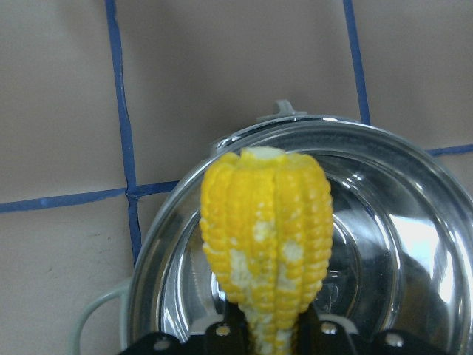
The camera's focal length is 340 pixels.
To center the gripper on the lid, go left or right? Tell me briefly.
That's right.

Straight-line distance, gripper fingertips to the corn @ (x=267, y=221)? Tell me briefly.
About 6.1 cm.

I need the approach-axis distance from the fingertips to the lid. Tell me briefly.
Approx. 10.9 cm.

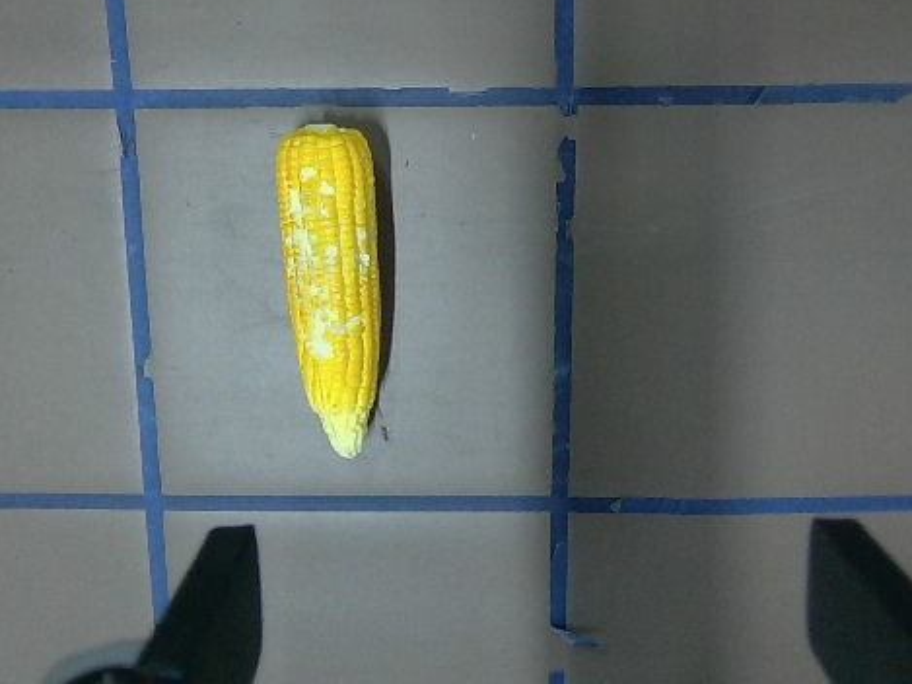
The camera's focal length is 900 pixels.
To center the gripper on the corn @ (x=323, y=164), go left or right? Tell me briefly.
That's left.

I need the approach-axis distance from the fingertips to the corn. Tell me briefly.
Approx. 29.8 cm.

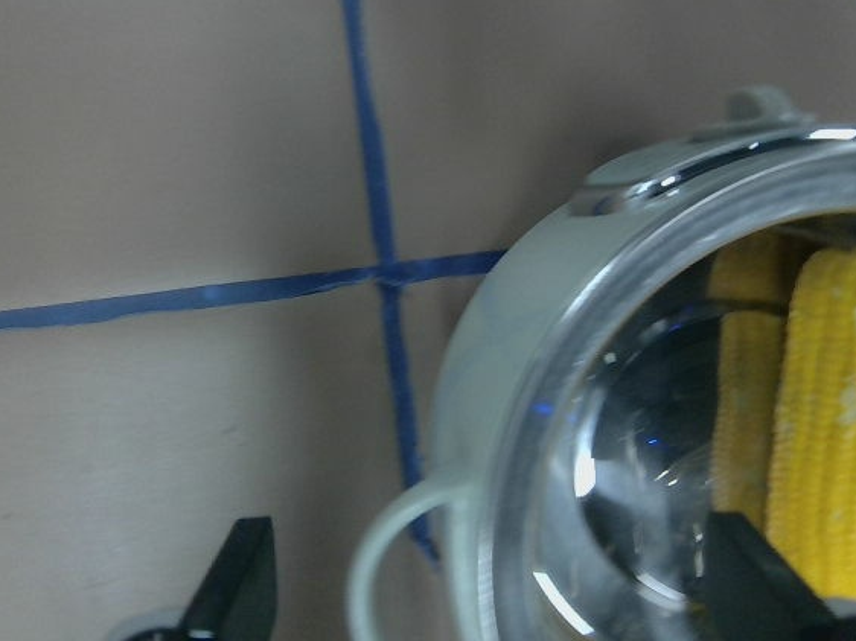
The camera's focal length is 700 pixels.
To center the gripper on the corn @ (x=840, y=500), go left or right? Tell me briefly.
That's right.

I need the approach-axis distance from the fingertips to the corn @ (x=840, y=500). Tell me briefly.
Approx. 8.3 cm.

